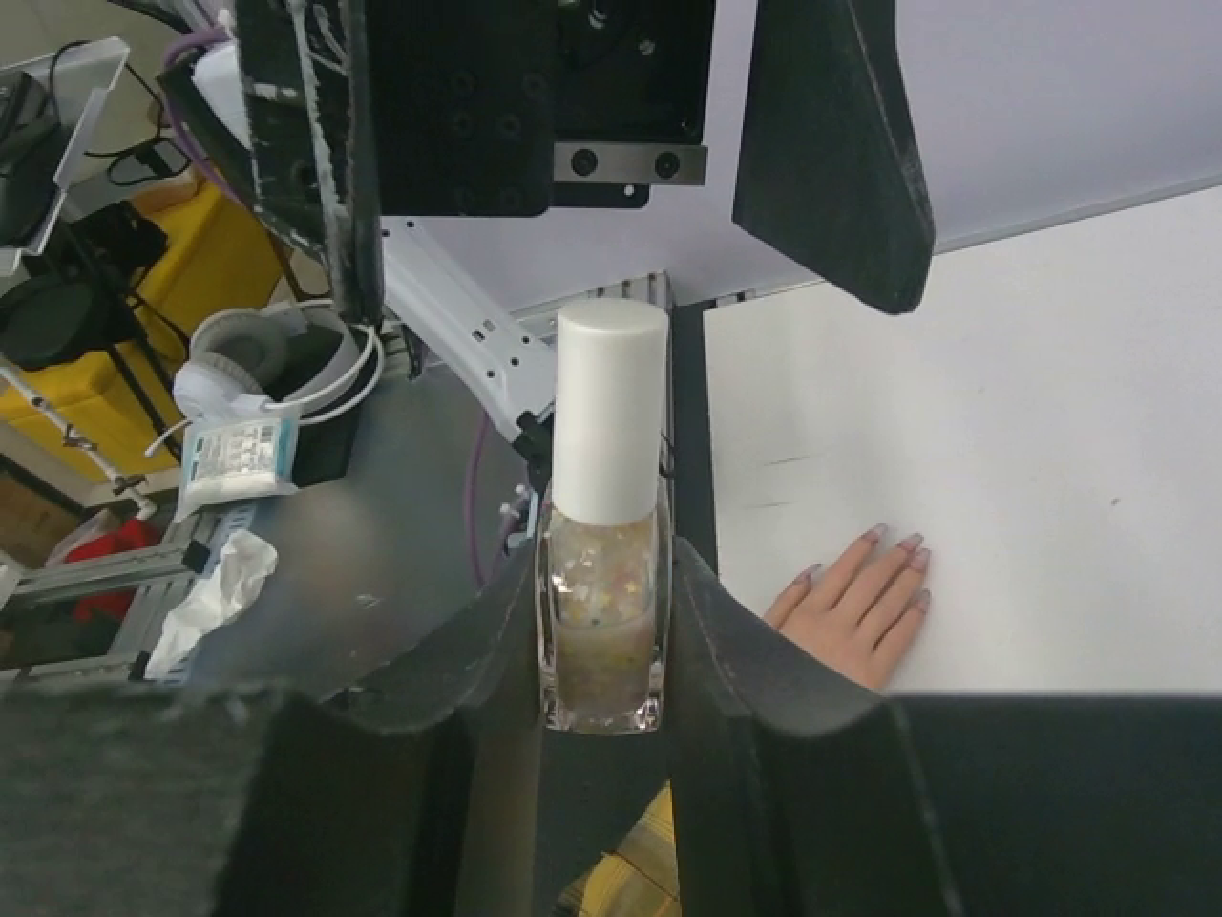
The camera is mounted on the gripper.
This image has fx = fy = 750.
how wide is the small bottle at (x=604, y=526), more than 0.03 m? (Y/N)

N

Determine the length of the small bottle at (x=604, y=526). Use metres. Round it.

0.07 m, roughly.

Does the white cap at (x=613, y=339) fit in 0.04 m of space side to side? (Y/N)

Y

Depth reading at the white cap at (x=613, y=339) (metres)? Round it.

The white cap at (x=613, y=339) sits about 0.10 m away.

